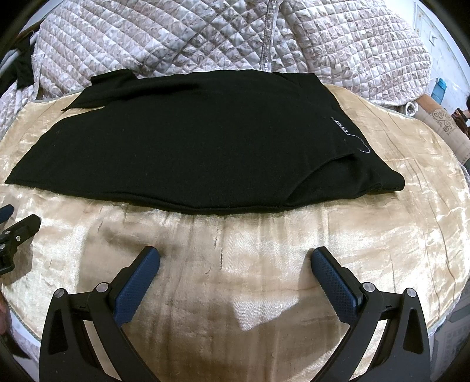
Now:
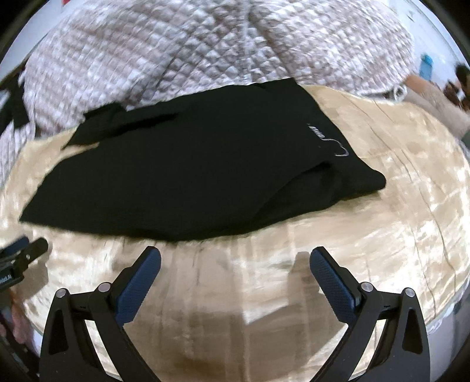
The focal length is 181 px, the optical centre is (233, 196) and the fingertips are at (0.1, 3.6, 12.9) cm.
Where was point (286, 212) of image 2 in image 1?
[319, 196]
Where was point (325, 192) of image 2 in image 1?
[353, 183]
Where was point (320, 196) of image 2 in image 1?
[349, 185]
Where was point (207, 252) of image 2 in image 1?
[232, 230]
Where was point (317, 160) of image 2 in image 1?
[345, 151]
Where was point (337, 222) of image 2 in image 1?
[365, 213]
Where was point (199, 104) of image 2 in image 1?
[221, 79]
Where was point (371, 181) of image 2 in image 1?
[393, 180]
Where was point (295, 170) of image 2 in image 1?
[326, 156]
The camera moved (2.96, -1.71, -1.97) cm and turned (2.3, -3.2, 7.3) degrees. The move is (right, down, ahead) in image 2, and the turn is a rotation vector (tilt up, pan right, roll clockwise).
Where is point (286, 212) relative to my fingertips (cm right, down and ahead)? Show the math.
Same point in image 1: (319, 196)
Lens distortion: too large to triangulate
Estimated depth ~ 14.0 cm
Right of the camera = (x - centre x) * depth / focal length = (286 - 233) * 14.0 / 181 = 4.1 cm
Down from the camera = (y - centre y) * depth / focal length = (212 - 196) * 14.0 / 181 = 1.2 cm
From the fingertips = (right, down, depth) - fingertips = (4.1, 1.2, 14.0) - (0.1, 3.6, 12.9) = (4.0, -2.4, 1.1) cm
Is that point where the fingertips would close? no
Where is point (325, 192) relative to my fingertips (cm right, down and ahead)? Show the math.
Same point in image 1: (353, 183)
Lens distortion: too large to triangulate
Estimated depth ~ 14.7 cm
Right of the camera ~ 8.1 cm
Down from the camera ~ -0.3 cm
From the fingertips = (right, down, depth) - fingertips = (8.1, -0.3, 14.7) - (0.1, 3.6, 12.9) = (8.0, -3.9, 1.8) cm
Is that point where the fingertips would close? no
